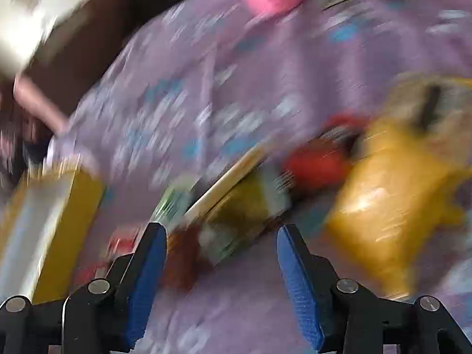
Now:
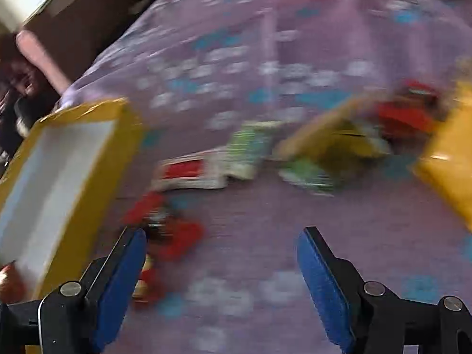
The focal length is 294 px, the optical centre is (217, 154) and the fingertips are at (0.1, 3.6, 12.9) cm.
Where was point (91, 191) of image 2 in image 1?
[56, 250]
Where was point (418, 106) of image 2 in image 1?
[330, 150]
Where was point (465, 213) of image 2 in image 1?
[378, 279]
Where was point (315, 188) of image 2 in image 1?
[220, 251]
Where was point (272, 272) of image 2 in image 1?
[187, 327]
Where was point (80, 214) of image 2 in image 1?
[47, 273]
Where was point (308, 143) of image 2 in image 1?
[206, 207]
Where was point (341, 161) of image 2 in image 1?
[244, 221]
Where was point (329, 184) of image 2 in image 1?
[233, 246]
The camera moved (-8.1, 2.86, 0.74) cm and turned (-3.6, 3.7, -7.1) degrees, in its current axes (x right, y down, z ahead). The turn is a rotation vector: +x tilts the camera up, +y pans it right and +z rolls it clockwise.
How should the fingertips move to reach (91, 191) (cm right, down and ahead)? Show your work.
Match in image 1: (56, 250)
Lens distortion: too large to triangulate
Depth by eye ≈ 25.0 cm
Right of the camera ≈ -11.6 cm
Down from the camera ≈ 3.4 cm
From the fingertips = (right, down, depth) − fingertips = (-11.6, 3.4, 25.0) − (0.1, 3.6, 12.9) = (-11.7, -0.2, 12.1) cm
If I closed now, would that point be between the fingertips? no
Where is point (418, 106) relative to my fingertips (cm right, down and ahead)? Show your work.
Match in image 1: (330, 150)
Lens distortion: too large to triangulate
Depth by eye ≈ 17.0 cm
Right of the camera ≈ 14.1 cm
Down from the camera ≈ -3.4 cm
From the fingertips = (right, down, depth) − fingertips = (14.1, -3.4, 17.0) − (0.1, 3.6, 12.9) = (14.0, -7.0, 4.1) cm
If I closed now, would that point be between the fingertips? no
